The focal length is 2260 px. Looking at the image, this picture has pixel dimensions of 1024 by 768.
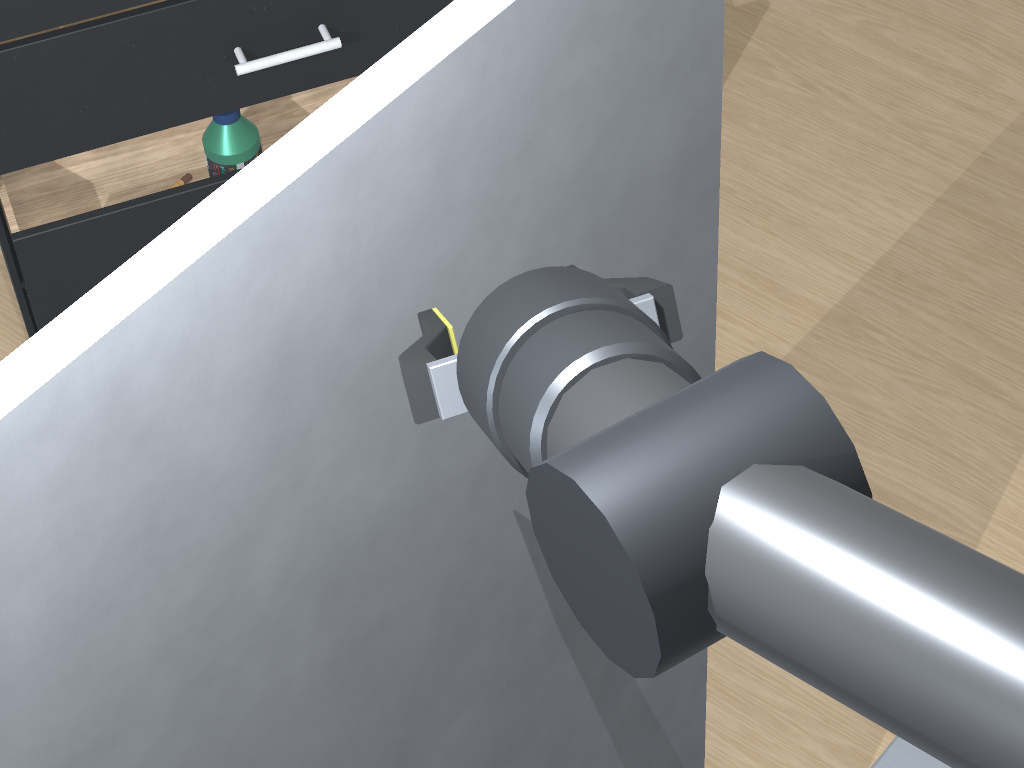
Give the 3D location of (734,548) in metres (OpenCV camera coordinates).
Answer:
(0.064, 0.047, 0.653)

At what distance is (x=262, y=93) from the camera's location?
235.1 centimetres

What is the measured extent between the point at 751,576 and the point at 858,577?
0.115 ft

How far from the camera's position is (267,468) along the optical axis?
915mm

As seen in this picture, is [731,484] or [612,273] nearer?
[731,484]

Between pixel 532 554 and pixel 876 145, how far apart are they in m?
1.703

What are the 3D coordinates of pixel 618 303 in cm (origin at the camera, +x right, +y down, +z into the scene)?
(3.7, -2.8, 79.7)

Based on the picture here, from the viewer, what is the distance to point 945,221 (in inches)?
104.91

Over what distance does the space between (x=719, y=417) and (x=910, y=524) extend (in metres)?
0.069

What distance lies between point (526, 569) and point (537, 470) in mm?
474

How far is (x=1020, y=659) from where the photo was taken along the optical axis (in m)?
0.589

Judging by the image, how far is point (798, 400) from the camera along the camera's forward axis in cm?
68.0

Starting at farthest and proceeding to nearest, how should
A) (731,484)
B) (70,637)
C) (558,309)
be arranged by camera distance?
(70,637) > (558,309) > (731,484)

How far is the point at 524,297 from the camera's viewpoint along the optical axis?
80.8 cm

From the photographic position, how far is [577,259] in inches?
41.18

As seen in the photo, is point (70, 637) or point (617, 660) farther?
point (70, 637)

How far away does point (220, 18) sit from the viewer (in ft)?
7.430

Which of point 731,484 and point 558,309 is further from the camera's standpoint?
point 558,309

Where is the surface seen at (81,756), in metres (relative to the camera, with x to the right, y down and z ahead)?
(-0.172, 0.149, 0.903)

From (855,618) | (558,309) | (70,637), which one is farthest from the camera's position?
(70,637)

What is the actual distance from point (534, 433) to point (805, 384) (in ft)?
0.357

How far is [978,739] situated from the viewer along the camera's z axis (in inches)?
23.41

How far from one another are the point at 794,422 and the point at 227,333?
260mm
